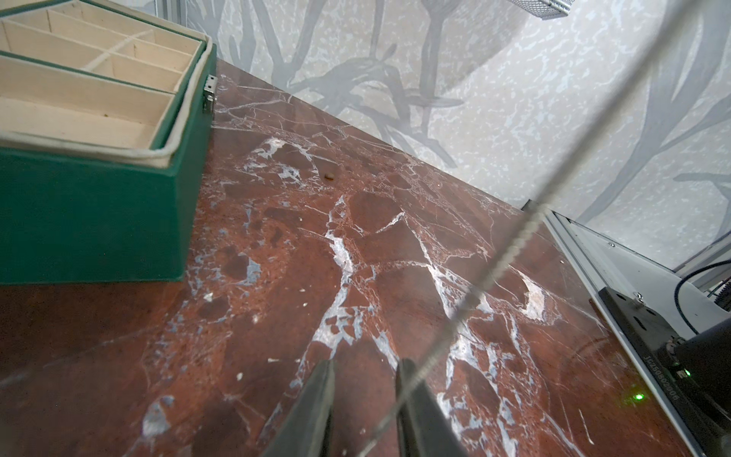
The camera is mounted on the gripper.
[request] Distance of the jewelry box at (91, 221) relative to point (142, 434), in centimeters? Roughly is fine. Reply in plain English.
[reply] From point (142, 434) to the jewelry box at (91, 221) it is 7cm.
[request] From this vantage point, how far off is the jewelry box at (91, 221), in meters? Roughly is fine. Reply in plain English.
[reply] The jewelry box at (91, 221) has a depth from the camera of 0.10m.
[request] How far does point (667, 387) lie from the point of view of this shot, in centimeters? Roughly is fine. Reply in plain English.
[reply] The range from the camera to point (667, 387) is 20cm.
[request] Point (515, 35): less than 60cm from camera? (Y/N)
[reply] Y
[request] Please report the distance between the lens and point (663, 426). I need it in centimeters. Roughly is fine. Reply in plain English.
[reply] Point (663, 426) is at a depth of 17cm.
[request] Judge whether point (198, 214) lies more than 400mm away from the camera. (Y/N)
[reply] N
